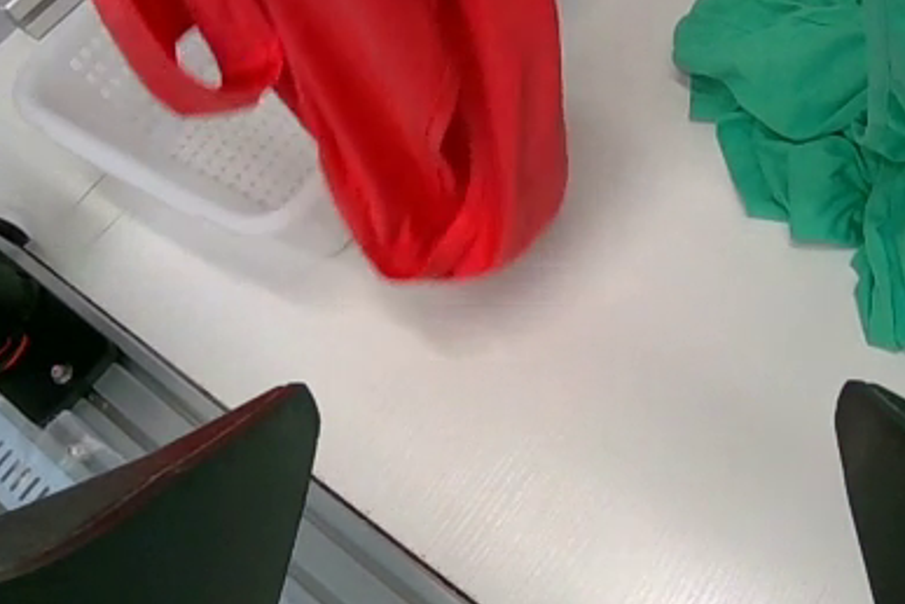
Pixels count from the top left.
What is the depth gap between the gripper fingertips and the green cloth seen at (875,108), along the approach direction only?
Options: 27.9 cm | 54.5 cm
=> 27.9 cm
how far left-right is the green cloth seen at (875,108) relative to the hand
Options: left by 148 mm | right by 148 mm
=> right by 148 mm
